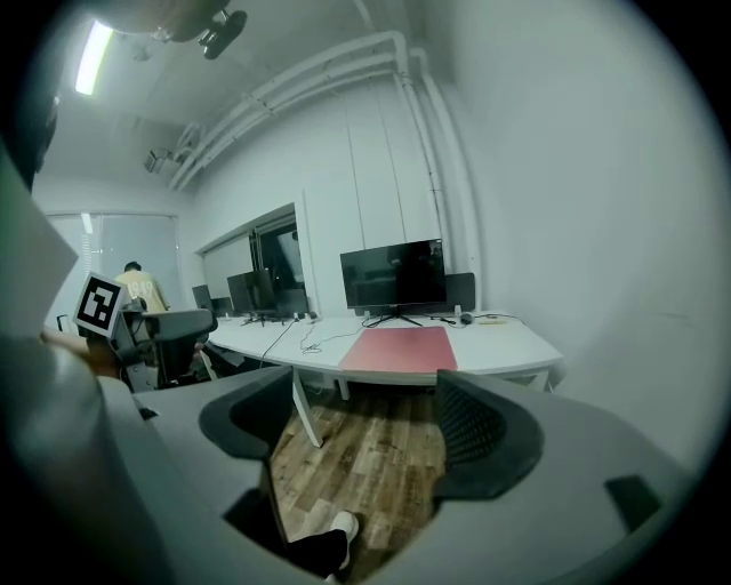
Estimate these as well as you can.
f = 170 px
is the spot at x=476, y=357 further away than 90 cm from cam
no
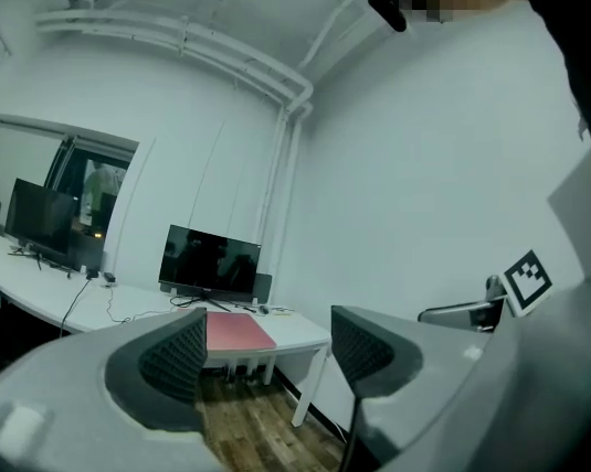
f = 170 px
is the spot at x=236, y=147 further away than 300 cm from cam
no
